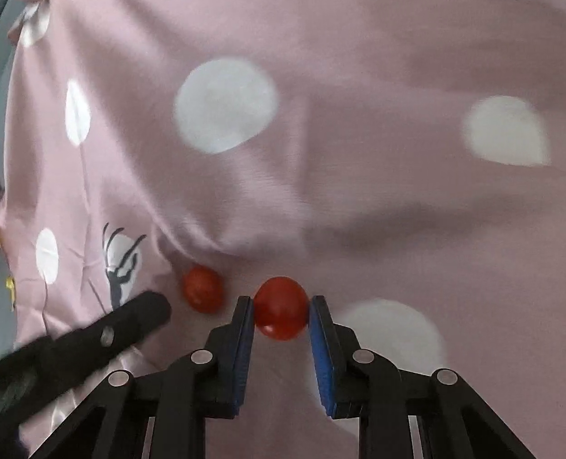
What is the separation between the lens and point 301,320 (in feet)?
0.38

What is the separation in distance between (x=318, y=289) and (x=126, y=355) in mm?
124

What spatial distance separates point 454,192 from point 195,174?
0.487ft

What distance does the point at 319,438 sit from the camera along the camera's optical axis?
0.370ft

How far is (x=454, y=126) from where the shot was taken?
0.15 metres

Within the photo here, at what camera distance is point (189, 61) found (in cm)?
16.5

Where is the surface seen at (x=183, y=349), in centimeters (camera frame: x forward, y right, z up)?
(15.7, -6.3, -7.5)

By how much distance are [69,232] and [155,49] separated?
0.21 metres

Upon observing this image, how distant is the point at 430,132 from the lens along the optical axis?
0.15 metres

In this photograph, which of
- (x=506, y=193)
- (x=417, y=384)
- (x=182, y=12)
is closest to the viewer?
(x=417, y=384)

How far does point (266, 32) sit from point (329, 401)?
197 millimetres

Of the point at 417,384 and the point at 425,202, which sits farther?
the point at 425,202

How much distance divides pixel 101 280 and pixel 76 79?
0.643 feet

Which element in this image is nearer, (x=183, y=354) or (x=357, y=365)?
(x=357, y=365)

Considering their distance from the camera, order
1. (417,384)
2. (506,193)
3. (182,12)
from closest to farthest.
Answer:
(417,384), (506,193), (182,12)

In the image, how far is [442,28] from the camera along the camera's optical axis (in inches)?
4.43

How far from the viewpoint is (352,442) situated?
10.6 cm

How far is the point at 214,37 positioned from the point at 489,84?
19.0cm

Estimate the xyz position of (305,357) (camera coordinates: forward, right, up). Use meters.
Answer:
(0.139, 0.012, -0.068)

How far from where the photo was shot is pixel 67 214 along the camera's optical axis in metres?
0.24

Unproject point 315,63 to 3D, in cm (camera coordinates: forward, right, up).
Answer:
(16.1, 2.1, 10.9)

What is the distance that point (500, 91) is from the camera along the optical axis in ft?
0.43

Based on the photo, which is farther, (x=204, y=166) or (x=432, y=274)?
(x=204, y=166)
